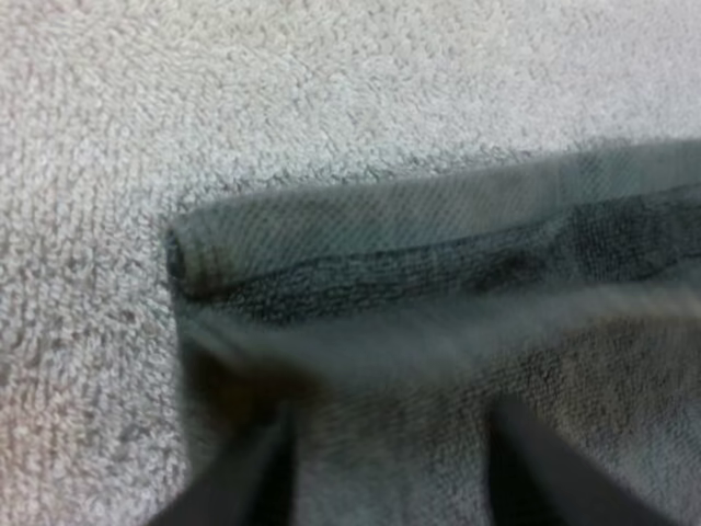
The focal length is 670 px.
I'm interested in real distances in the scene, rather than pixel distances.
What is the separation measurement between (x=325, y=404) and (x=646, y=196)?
0.369 ft

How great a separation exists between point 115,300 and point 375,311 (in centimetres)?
5.6

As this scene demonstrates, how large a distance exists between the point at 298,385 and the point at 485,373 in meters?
0.04

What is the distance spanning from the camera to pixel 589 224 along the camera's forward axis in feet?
0.54

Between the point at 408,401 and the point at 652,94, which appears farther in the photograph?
the point at 652,94

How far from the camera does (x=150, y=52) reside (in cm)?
14.4

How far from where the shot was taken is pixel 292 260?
120 millimetres

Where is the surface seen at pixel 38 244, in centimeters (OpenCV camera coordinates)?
(-6.4, -0.6, 13.3)

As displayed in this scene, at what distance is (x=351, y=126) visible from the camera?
0.17 metres

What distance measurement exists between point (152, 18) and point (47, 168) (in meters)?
0.04

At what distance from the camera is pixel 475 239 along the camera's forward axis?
0.472ft

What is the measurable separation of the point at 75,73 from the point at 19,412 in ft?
0.22

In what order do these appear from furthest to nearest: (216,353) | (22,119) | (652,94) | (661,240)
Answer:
1. (652,94)
2. (661,240)
3. (22,119)
4. (216,353)

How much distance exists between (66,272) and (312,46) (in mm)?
80

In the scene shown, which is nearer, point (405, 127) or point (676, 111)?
point (405, 127)

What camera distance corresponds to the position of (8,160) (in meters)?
0.13

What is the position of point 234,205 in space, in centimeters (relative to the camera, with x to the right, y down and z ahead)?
(-2.5, -1.4, 13.1)

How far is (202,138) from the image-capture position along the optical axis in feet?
0.50

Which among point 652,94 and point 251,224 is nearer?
point 251,224

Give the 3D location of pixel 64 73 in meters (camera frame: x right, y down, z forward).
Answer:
(-0.060, -0.040, 0.134)

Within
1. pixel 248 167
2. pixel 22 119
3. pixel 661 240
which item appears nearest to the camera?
pixel 22 119

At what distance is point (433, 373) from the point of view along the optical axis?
0.13 m

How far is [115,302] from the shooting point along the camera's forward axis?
0.14 metres
